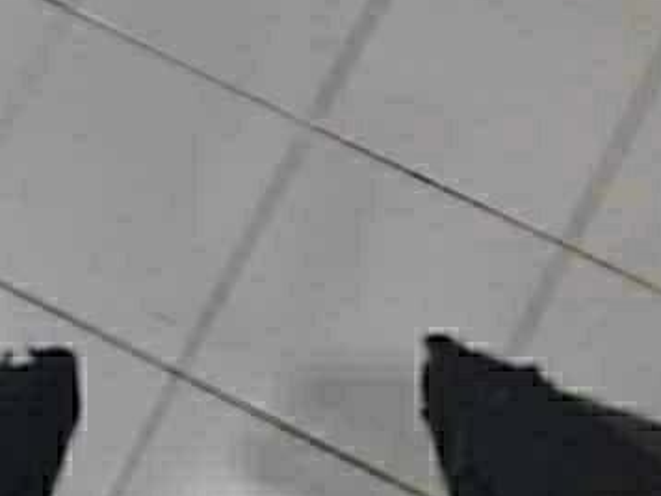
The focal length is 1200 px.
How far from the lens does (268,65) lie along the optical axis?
1206 mm

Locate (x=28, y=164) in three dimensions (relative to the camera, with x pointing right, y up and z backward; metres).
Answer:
(-0.300, 0.083, -1.184)

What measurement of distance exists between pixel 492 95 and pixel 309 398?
1.159 feet

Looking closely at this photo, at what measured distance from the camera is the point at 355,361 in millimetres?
1165

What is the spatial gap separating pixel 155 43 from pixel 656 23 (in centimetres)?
50.5

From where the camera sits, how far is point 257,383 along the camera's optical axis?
1.159 meters

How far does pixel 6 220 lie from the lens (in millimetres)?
1176

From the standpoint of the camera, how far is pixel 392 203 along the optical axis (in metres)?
1.189

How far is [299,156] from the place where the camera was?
3.915 feet

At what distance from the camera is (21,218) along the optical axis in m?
1.176

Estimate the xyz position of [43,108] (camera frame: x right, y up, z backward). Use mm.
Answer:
(-287, 139, -1193)

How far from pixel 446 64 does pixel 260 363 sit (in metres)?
0.352

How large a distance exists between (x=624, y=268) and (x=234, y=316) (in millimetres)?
386

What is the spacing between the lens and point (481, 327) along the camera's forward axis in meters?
1.173

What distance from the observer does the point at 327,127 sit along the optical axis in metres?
1.197

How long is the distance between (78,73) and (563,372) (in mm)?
563

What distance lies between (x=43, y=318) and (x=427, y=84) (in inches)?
17.56

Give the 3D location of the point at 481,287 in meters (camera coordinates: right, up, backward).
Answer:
(0.148, -0.039, -1.179)
